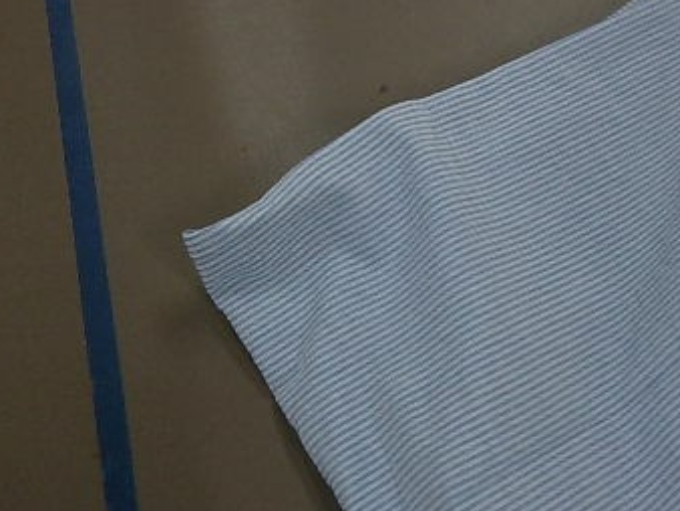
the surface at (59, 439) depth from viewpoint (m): 0.322
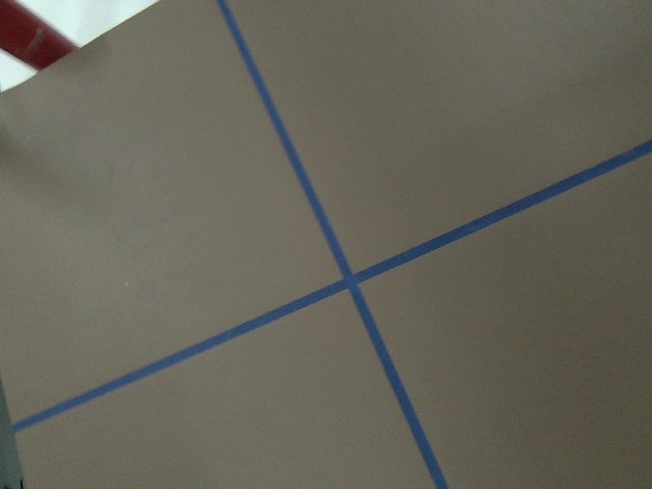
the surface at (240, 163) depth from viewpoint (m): 0.491
